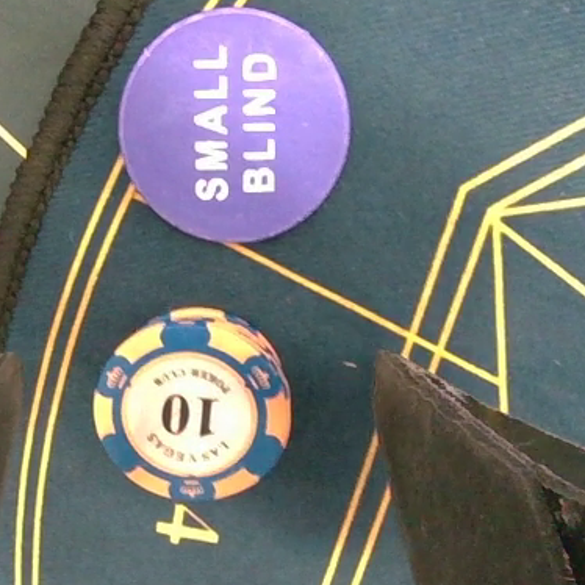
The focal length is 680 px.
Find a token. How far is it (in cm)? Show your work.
Pixel: (235, 104)
Edge pixels: (234, 8), (234, 241)
Span in the image = 241 - 8 = 233 px
Real span ≈ 4.7 cm
Distance = focal length * real span / span in the image = 680 * 4.7 / 233 = 13.7 cm
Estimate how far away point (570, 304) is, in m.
0.148
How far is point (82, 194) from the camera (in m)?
0.152
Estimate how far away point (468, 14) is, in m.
0.134
